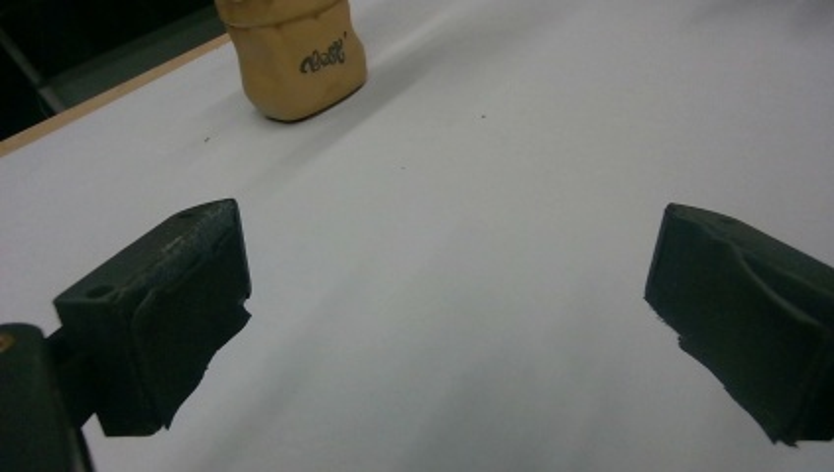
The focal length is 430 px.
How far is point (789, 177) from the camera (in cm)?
17.7
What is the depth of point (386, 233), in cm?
19.2
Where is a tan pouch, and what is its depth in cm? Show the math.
Pixel: (299, 50)
Edge pixels: (240, 66), (352, 28)
Size in pixels = sqrt((352 - 240)^2 + (66 - 28)^2) = 118 px
Actual size ≈ 7.3 cm
Distance from the camera = focal length * actual size / size in pixels = 430 * 7.3 / 118 = 26.6 cm
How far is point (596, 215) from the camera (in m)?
0.179
